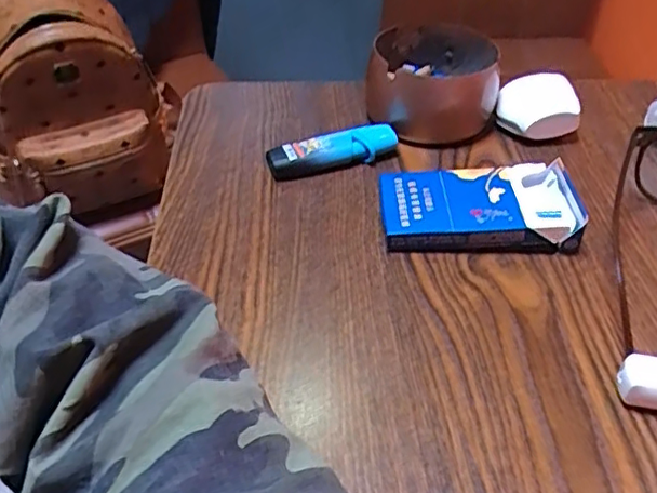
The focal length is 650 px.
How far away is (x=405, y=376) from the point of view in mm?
291

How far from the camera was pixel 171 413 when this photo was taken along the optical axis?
20.2cm

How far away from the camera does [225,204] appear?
0.38 metres

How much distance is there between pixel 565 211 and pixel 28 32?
21.64 inches

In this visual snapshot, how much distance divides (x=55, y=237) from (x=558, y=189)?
0.27 m

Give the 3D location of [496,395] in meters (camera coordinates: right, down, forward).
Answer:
(0.074, 0.066, 0.285)

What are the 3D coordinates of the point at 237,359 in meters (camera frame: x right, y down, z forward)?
(-0.037, 0.046, 0.264)

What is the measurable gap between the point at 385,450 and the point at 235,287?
0.12m

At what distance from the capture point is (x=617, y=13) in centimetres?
129.1

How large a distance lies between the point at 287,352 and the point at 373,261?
76 mm

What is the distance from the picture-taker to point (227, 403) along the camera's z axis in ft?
0.69

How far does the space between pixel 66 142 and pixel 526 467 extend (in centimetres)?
65.5

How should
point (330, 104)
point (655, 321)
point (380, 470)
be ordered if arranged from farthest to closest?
point (330, 104) → point (655, 321) → point (380, 470)

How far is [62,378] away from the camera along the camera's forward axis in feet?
0.70

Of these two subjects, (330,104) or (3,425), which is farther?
(330,104)

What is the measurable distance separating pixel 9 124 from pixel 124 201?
161mm

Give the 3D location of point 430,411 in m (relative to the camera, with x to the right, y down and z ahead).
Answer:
(0.044, 0.071, 0.278)

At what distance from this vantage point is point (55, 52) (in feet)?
2.20

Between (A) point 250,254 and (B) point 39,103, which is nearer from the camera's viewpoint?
(A) point 250,254

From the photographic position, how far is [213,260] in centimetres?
34.4

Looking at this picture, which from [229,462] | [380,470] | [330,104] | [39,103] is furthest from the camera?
[39,103]

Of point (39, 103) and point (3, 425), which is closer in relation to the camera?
point (3, 425)

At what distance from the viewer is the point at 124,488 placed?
18.9cm
